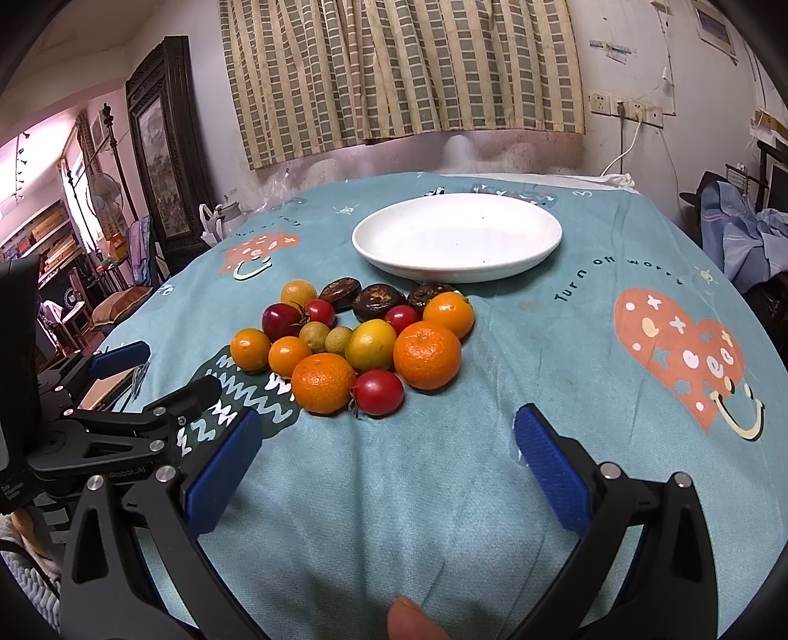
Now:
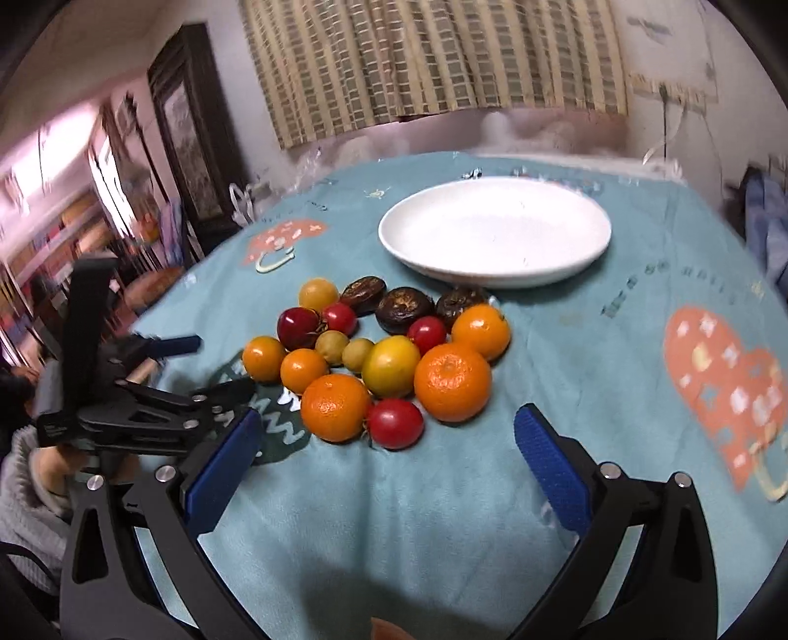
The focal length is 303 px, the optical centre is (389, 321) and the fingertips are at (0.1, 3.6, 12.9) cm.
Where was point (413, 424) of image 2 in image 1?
[396, 391]
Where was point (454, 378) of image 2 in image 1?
[429, 347]
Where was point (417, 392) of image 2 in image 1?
[396, 364]
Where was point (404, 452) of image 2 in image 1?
[388, 419]
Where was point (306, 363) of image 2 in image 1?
[293, 347]
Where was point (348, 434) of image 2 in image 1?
[337, 403]
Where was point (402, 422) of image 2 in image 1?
[385, 389]
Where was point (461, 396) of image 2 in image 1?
[436, 361]
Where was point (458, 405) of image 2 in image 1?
[435, 370]
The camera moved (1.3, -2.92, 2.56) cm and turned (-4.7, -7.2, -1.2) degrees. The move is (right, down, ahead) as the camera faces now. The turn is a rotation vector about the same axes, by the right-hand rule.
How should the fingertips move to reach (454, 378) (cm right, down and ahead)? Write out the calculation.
Match in image 1: (429, 347)
Lens distortion: small
Without the rotation = (429, 347) rotated by (4.7, 7.2, 1.2) degrees = (468, 324)
Parallax in y = 324 - 378 = -54 px
Pixels from centre = 324 - 321 = 3 px
Depth = (focal length * move down - pixels from centre * move ahead) / parallax = (303 * (-2.92) - 3 * 2.56) / (-54) = (-884.76 - 7.68) / (-54) = -892.44 / (-54) = 16.5 cm
Right of the camera = (x - centre x) * depth / focal length = (454 - 389) * 16.5 / 303 = 3.5 cm
Down from the camera = (y - centre y) * depth / focal length = (378 - 321) * 16.5 / 303 = 3.1 cm
From the fingertips = (right, down, depth) - fingertips = (3.5, 3.1, 16.5) - (0.1, 3.6, 12.9) = (3.4, -0.5, 3.6) cm
Between the fingers? no
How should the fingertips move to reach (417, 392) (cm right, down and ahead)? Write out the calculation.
Match in image 1: (396, 364)
Lens distortion: small
Without the rotation = (396, 364) rotated by (4.7, 7.2, 1.2) degrees = (434, 340)
Parallax in y = 340 - 392 = -52 px
Pixels from centre = 340 - 321 = 19 px
Depth = (focal length * move down - pixels from centre * move ahead) / parallax = (303 * (-2.92) - 19 * 2.56) / (-52) = (-884.76 - 48.64) / (-52) = -933.4 / (-52) = 17.9 cm
Right of the camera = (x - centre x) * depth / focal length = (417 - 389) * 17.9 / 303 = 1.7 cm
Down from the camera = (y - centre y) * depth / focal length = (392 - 321) * 17.9 / 303 = 4.2 cm
From the fingertips = (right, down, depth) - fingertips = (1.7, 4.2, 17.9) - (0.1, 3.6, 12.9) = (1.6, 0.6, 5.0) cm
Between the fingers? no
